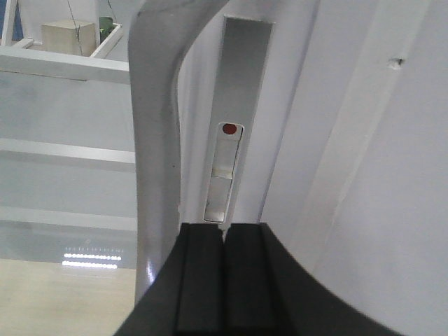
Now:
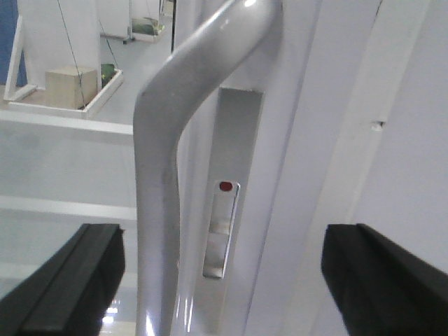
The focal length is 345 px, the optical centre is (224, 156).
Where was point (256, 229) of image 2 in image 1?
[260, 175]
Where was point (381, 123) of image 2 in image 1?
[400, 61]
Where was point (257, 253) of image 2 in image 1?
[260, 200]
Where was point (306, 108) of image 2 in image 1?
[320, 42]
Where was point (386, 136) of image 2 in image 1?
[404, 76]
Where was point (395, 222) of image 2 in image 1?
[405, 169]
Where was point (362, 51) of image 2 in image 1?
out of view
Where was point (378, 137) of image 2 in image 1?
[395, 77]
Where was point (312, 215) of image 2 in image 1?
[319, 160]
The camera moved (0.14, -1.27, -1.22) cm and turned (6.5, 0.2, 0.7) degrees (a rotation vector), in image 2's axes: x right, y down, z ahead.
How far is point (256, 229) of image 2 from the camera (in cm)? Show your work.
Same point in image 1: (260, 175)
Lens distortion: small
Corrected for the turn = (260, 175) rotated by (-6.5, -0.2, -0.7) degrees = (260, 214)
Disparity in y = 214 − 229 = -15 px
Pixels from centre = 214 − 156 = 58 px
Depth = (focal length × move down − pixels from centre × move ahead) ÷ disparity = (345 × (-1.27) − 58 × (-1.22)) ÷ (-15) = (-438.15 − (-70.76)) ÷ (-15) = -367.39 ÷ (-15) = 24.5 cm
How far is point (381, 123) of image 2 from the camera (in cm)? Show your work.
Same point in image 1: (400, 61)
Lens distortion: small
Corrected for the turn = (400, 61) rotated by (-6.5, -0.2, -0.7) degrees = (393, 100)
Disparity in y = 100 − 123 = -23 px
Pixels from centre = 100 − 156 = -56 px
Depth = (focal length × move down − pixels from centre × move ahead) ÷ disparity = (345 × (-1.27) − (-56) × (-1.22)) ÷ (-23) = (-438.15 − 68.32) ÷ (-23) = -506.47 ÷ (-23) = 22.0 cm
